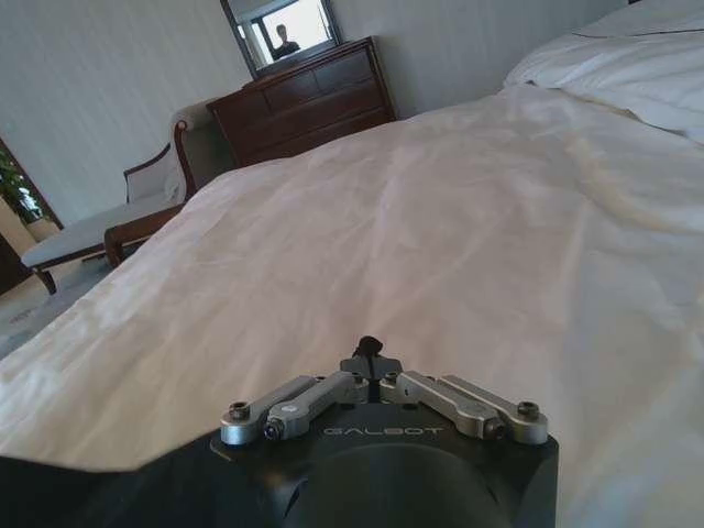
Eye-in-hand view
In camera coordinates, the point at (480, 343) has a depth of 35.2 centimetres.
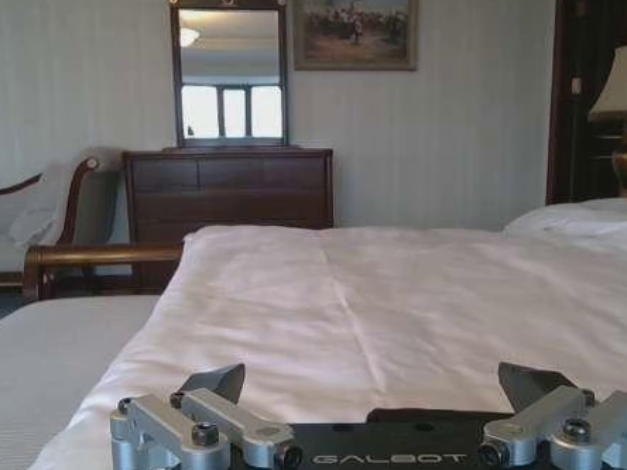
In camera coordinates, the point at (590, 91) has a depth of 355.5 centimetres.
